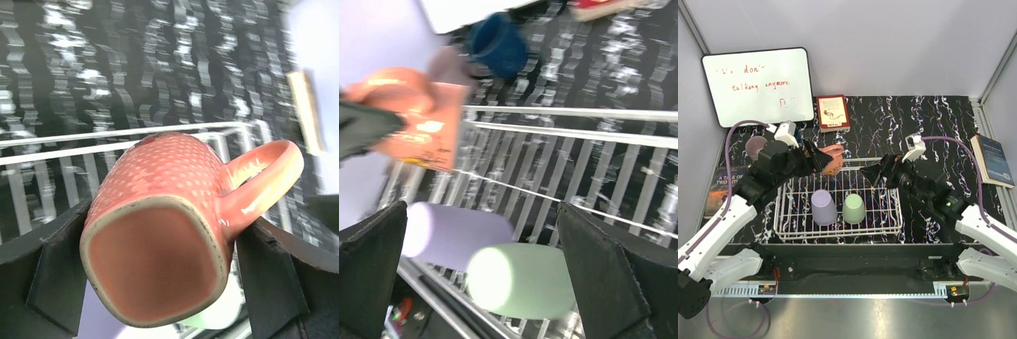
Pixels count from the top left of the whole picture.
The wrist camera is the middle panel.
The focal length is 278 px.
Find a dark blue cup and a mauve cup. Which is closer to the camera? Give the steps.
Dark blue cup: pixel (498, 43), depth: about 46.1 cm
Mauve cup: pixel (451, 65), depth: about 53.7 cm
Comparison: 46.1 < 53.7
Closer to the camera: dark blue cup
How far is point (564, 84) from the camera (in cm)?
44.5
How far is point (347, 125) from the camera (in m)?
0.214
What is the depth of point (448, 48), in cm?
56.8
